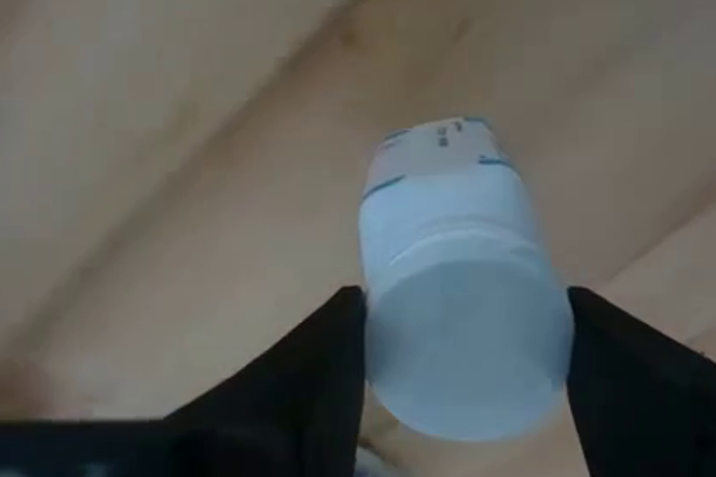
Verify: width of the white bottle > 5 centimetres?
no
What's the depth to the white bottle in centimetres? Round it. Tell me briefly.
The white bottle sits about 10 centimetres away.
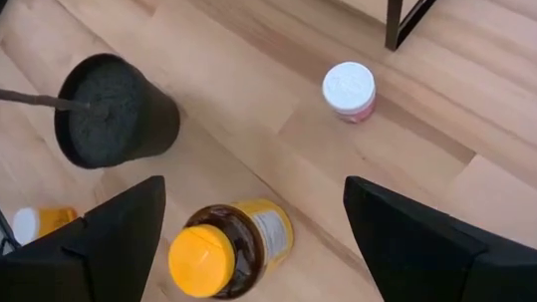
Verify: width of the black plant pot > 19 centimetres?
no
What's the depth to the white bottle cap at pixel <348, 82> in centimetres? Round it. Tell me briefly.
The white bottle cap at pixel <348, 82> sits about 25 centimetres away.
